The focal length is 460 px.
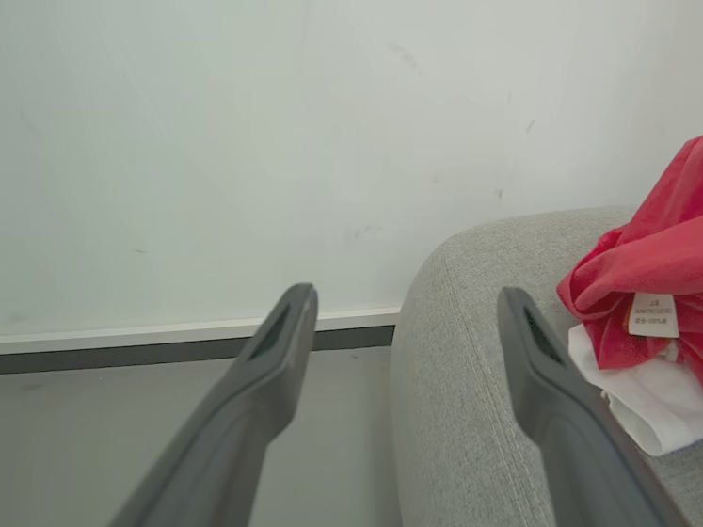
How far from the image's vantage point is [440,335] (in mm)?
300

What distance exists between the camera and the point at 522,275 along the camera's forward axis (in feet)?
0.957

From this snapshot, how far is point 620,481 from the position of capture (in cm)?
5.8

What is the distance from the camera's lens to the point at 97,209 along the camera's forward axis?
1.972 feet

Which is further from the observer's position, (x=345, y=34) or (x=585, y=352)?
(x=345, y=34)

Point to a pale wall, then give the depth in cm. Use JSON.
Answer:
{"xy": [95, 83], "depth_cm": 52.4}

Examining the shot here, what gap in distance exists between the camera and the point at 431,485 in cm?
24.9

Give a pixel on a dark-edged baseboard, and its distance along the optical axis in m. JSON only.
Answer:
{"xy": [46, 356], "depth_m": 0.722}

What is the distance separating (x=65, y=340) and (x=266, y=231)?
0.335m

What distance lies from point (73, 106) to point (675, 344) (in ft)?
1.977

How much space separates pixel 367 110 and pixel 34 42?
34.5cm

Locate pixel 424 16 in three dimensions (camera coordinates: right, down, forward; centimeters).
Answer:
(7.8, -26.4, 48.6)

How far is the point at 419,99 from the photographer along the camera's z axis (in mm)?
531

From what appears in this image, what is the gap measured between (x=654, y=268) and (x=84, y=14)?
562 millimetres

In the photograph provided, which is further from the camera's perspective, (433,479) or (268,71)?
(268,71)

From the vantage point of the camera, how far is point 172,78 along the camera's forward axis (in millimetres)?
522

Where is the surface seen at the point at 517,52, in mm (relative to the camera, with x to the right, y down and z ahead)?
(187, -240, 503)

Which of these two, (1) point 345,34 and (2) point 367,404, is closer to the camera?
(1) point 345,34

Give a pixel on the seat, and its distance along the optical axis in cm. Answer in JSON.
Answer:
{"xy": [471, 385], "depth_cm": 25.0}

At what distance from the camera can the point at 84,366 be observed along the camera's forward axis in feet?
2.401
